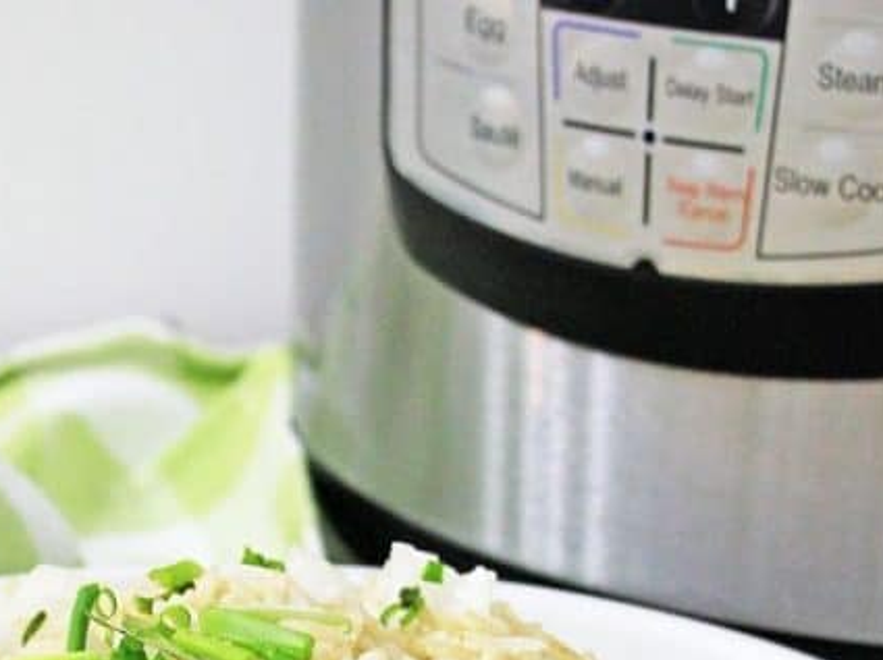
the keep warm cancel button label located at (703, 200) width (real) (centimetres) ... 2
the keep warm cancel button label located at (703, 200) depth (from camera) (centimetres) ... 63
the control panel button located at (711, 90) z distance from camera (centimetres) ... 63
